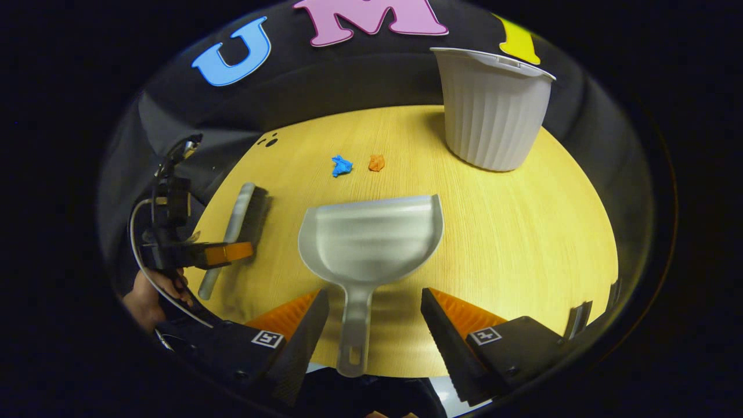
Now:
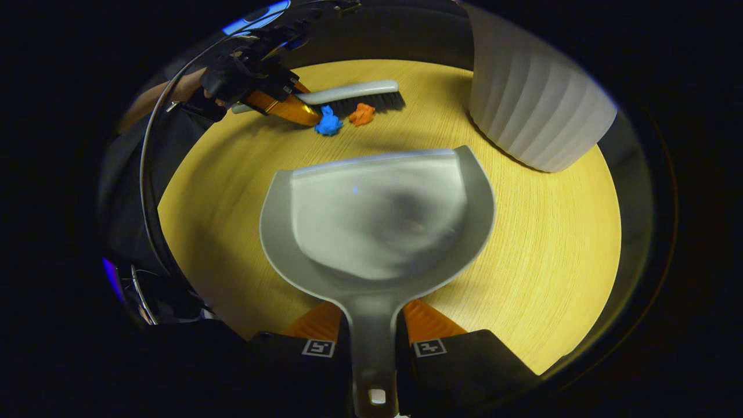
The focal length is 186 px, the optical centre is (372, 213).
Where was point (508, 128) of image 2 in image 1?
[480, 149]
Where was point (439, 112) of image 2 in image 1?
[429, 151]
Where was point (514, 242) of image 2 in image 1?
[510, 217]
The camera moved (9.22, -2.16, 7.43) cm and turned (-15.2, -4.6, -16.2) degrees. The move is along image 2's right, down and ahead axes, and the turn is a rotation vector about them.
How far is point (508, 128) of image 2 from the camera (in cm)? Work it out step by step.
Match in image 1: (480, 149)
Lens distortion: too large to triangulate
Depth ≈ 13.9 cm
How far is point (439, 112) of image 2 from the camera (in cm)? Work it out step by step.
Match in image 1: (429, 151)
Lens distortion: too large to triangulate
Depth ≈ 21.6 cm
